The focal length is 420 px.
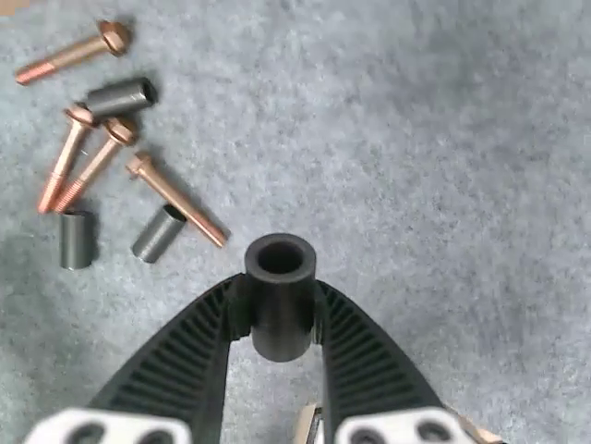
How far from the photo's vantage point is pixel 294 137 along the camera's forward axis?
24.7 centimetres

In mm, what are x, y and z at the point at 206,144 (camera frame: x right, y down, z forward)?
(-60, -47, 253)

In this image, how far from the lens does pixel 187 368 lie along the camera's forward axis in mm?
91

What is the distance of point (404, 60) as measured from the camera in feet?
0.771

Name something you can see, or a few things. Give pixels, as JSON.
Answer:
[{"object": "black sleeve", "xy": [279, 277]}]

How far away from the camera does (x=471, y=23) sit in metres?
0.229

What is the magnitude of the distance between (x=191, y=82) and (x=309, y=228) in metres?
0.111

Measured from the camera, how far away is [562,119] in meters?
0.233

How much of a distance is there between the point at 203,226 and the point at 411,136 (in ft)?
0.440

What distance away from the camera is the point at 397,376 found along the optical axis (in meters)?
0.090

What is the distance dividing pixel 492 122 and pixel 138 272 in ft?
0.766

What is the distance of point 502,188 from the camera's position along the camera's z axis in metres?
0.242

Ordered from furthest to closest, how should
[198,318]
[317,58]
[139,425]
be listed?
[317,58]
[198,318]
[139,425]

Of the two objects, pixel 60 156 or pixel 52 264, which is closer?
pixel 60 156

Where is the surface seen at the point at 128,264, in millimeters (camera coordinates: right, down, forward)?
(-113, 27, 269)

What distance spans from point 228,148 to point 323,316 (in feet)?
0.535

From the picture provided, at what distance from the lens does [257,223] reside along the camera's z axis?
0.846ft

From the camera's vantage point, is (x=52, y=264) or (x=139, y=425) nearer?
(x=139, y=425)
